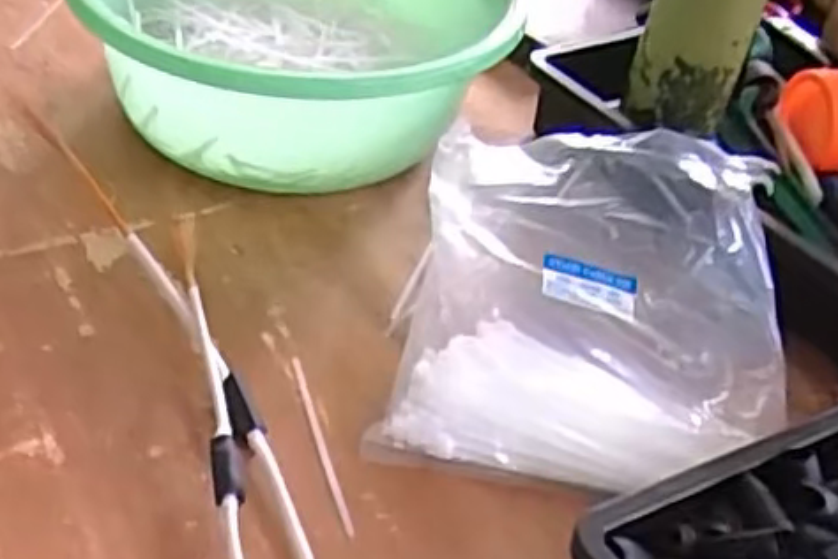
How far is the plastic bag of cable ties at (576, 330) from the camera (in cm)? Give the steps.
Edges: (393, 307), (777, 307)
Real span ≈ 21.4 cm
Span in pixels = 777 - 393 = 384 px
Focal length ≈ 1070 px
Distance = focal length * real span / span in pixels = 1070 * 21.4 / 384 = 59.6 cm
